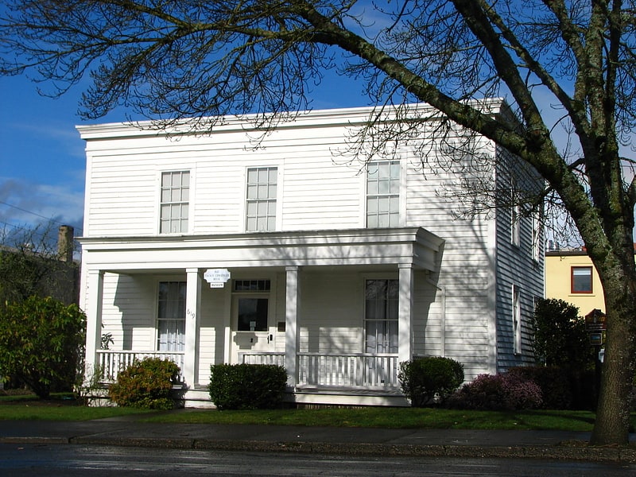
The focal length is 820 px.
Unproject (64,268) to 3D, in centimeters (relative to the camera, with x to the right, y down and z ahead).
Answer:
(-988, 116, 3216)

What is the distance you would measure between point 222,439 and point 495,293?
898 centimetres

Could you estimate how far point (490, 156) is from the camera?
67.5 ft

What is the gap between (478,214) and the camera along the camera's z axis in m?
18.3

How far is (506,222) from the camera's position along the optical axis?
71.5ft

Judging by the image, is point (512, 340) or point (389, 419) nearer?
point (389, 419)

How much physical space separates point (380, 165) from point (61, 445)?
1095 cm

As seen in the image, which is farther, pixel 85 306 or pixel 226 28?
pixel 85 306

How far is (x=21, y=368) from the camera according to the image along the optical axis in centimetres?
2097

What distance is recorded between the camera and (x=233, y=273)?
22.0 m

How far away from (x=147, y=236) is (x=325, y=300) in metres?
4.86

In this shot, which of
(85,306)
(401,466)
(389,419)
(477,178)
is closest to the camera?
(401,466)

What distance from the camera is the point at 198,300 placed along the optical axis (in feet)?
67.5

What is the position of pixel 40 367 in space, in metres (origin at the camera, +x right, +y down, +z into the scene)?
(-6.96, 3.25, 20.70)

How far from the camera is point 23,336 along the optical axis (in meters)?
20.8

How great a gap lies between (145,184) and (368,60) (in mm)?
12369

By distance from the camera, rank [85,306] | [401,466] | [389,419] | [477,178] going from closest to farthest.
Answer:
[401,466] → [389,419] → [477,178] → [85,306]

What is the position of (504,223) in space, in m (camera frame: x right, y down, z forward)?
(4.86, -0.38, 21.50)

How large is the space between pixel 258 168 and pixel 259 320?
4.09m

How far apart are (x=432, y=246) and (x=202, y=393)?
6.63m

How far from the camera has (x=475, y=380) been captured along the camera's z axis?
62.0 feet

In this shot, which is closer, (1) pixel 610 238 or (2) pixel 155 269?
(1) pixel 610 238

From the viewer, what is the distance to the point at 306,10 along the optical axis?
11.6 meters
